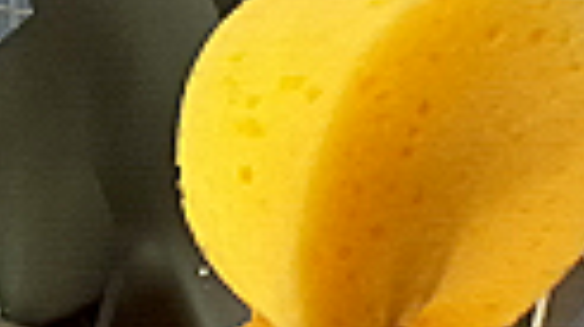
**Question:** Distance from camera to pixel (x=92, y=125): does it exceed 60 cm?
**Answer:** No.

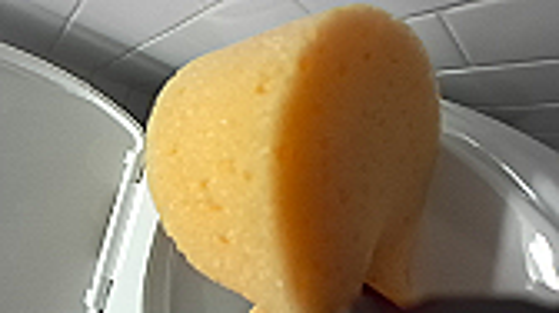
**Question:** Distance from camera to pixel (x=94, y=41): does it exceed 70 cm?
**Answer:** No.

